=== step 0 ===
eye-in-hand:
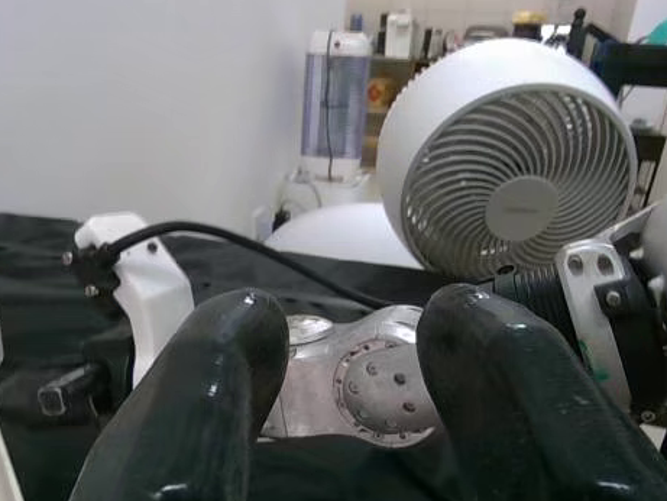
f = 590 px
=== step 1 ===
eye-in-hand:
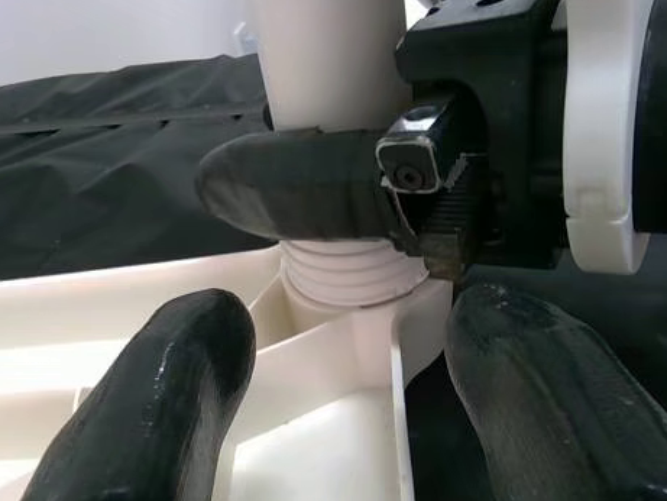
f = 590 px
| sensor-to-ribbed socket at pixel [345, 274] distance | 0.158 metres. |
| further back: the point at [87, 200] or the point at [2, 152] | The point at [2, 152]. |
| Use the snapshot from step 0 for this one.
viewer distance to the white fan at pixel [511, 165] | 0.557 metres. |
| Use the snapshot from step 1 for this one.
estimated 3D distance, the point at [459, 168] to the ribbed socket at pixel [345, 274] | 0.050 metres. |
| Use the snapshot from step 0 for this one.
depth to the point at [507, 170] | 0.560 metres. |
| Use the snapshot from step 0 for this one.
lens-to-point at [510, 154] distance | 0.552 metres. |
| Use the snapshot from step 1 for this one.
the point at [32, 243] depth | 0.281 metres. |
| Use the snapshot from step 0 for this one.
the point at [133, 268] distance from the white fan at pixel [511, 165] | 0.392 metres. |
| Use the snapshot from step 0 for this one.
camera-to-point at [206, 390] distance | 0.064 metres. |
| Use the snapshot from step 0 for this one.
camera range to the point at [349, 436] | 0.300 metres. |
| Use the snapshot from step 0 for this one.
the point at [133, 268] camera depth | 0.275 metres. |
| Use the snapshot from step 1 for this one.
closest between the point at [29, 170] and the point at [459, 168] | The point at [459, 168]. |
